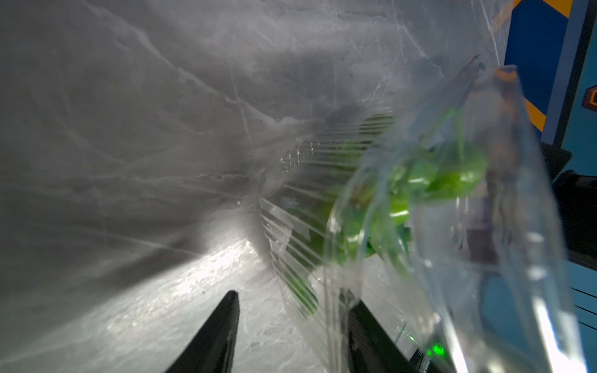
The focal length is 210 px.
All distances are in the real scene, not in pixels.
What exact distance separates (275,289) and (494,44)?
41.4 centimetres

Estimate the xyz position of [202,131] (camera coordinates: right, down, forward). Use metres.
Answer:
(-0.042, -0.023, 0.098)

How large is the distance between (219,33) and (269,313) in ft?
0.514

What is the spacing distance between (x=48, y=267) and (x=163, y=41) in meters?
0.091

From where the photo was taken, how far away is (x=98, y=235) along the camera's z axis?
0.274 feet

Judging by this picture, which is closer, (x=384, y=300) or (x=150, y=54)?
(x=150, y=54)

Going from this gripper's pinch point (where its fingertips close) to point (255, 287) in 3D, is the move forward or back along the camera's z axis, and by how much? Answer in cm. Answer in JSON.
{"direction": "forward", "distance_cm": 3.8}

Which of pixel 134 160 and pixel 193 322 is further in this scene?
pixel 193 322

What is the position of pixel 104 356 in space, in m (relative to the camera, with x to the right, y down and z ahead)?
(-0.083, 0.072, 0.093)

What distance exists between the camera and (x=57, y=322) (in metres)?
0.081

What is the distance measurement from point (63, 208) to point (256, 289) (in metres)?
0.101

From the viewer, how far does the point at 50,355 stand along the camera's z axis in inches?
3.23

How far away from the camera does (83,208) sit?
7.9 centimetres

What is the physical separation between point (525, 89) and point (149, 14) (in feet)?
1.910

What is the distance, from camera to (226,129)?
0.104 metres

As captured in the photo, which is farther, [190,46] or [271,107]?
[271,107]

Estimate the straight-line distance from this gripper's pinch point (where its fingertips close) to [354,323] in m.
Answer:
0.030

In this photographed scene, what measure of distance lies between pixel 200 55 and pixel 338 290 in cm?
14.3

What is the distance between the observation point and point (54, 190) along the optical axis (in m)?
0.074

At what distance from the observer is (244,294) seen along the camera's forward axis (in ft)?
0.425

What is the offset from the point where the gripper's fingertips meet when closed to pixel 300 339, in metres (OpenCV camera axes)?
(0.006, 0.068, 0.074)

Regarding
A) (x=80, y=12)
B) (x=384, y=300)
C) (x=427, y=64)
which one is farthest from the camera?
(x=384, y=300)

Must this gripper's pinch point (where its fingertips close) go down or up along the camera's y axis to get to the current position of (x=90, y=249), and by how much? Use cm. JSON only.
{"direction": "up", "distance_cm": 2.6}

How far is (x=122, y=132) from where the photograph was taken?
8.2 centimetres

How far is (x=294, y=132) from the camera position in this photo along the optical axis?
127 millimetres

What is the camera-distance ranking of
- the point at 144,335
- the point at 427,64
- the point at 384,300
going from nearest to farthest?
1. the point at 144,335
2. the point at 427,64
3. the point at 384,300

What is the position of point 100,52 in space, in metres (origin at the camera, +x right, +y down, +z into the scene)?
(-0.068, -0.044, 0.074)
